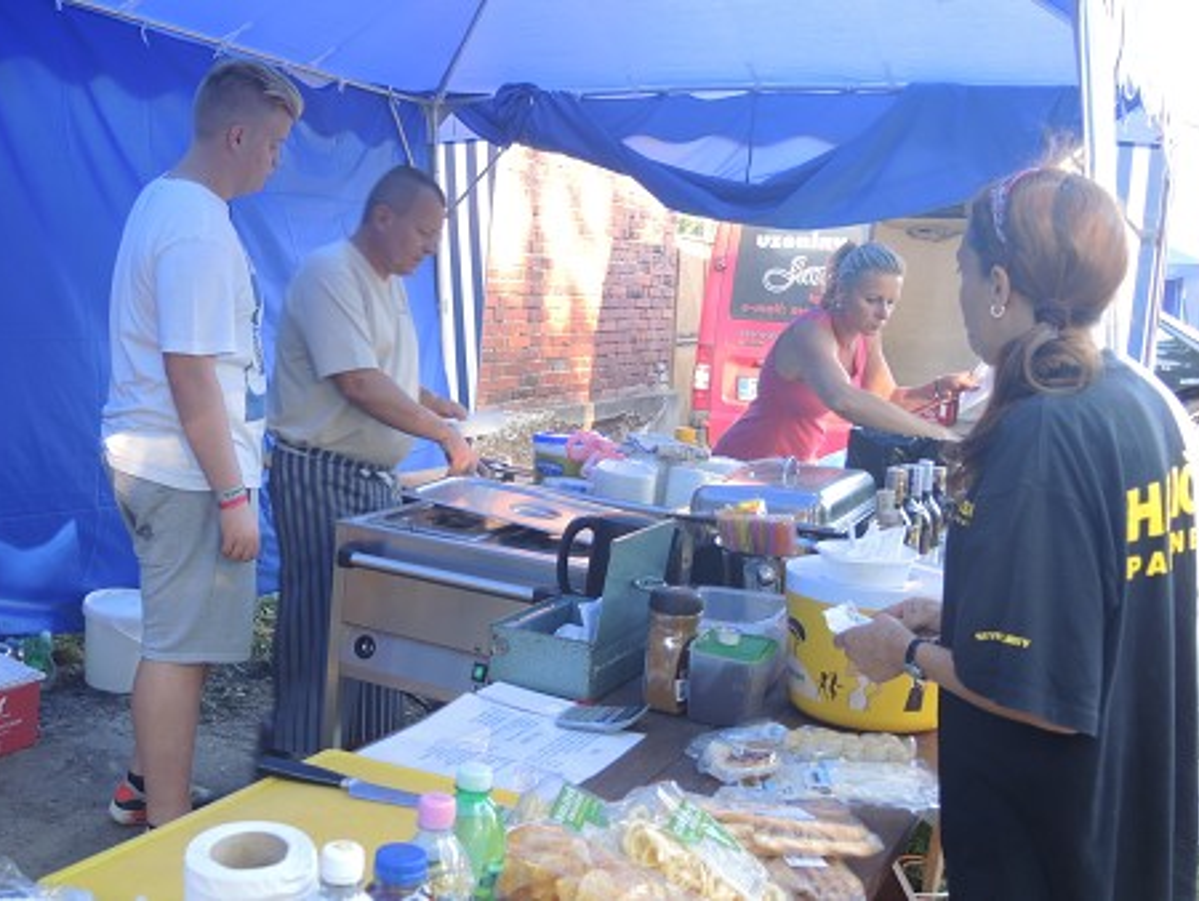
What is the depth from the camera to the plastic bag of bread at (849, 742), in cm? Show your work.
Opposite edges: (783, 740), (917, 754)
Real size parallel to the image plane ≈ 20.6 cm
Apparent size = √((917 - 783)² + (754 - 740)²) = 135 px
Focal length ≈ 1180 px
Distance from the camera = focal length · real size / apparent size = 1180 · 20.6 / 135 = 180.1 cm
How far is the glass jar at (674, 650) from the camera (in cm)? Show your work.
Opposite edges: (677, 585), (667, 714)
Real size parallel to the image plane ≈ 21.6 cm
Apparent size = √((677 - 667)² + (714 - 585)²) = 129 px
Distance from the camera = focal length · real size / apparent size = 1180 · 21.6 / 129 = 197.6 cm
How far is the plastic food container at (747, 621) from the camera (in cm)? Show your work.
Opposite edges: (702, 606), (787, 622)
Real size parallel to the image plane ≈ 16.0 cm
Apparent size = √((787 - 702)² + (622 - 606)²) = 86 px
Distance from the camera = focal length · real size / apparent size = 1180 · 16.0 / 86 = 219.5 cm
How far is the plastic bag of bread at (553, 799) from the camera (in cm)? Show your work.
Opposite edges: (514, 807), (609, 815)
Real size parallel to the image plane ≈ 11.5 cm
Apparent size = √((609 - 514)² + (815 - 807)²) = 95 px
Distance from the camera = focal length · real size / apparent size = 1180 · 11.5 / 95 = 142.8 cm
